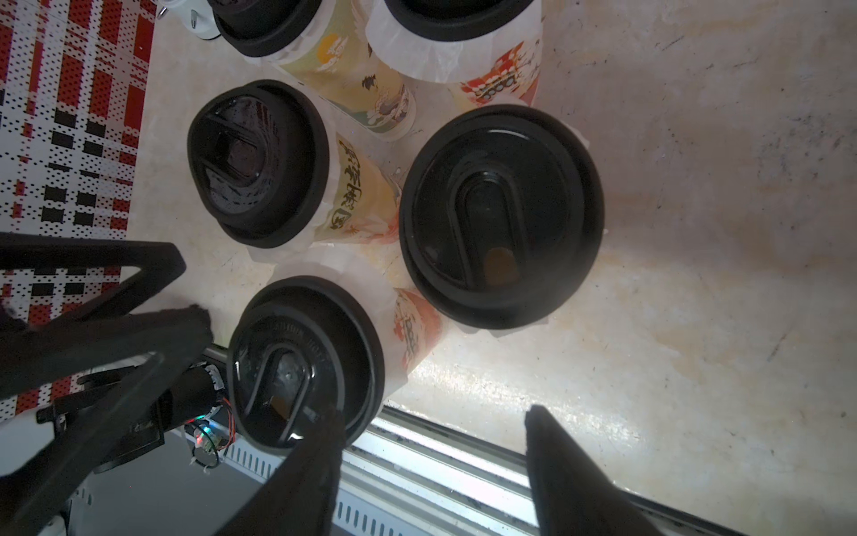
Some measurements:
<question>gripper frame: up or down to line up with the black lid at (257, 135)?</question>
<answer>Up.</answer>
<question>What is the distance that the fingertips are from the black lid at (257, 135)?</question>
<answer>6.5 inches.</answer>
